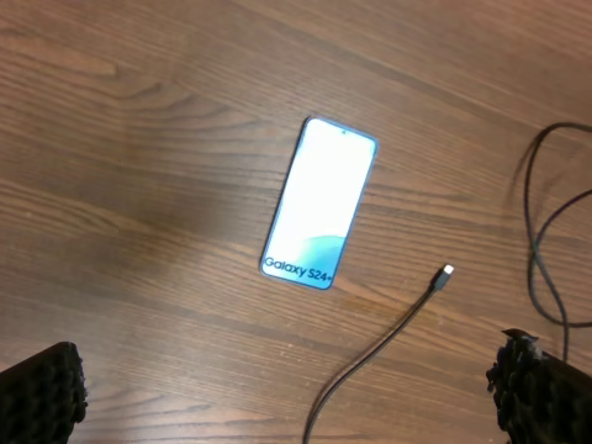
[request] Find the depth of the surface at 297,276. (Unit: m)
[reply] 0.396 m
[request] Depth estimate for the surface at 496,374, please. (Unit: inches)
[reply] 3.8 in
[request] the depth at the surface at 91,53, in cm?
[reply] 33.2 cm
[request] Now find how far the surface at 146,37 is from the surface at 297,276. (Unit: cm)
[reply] 25.7 cm
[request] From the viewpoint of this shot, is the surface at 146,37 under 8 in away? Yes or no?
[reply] no
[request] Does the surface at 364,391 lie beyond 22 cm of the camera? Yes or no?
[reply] yes
